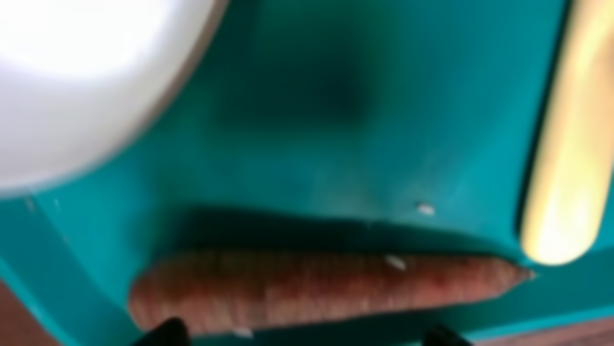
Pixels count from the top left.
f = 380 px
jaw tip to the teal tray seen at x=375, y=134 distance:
6.0 centimeters
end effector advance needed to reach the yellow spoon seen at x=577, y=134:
2.7 centimeters
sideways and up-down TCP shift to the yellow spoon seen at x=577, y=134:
7.3 centimeters right / 4.5 centimeters up
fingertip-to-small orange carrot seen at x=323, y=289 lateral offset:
0.6 centimeters right
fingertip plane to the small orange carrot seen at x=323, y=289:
2.8 centimeters
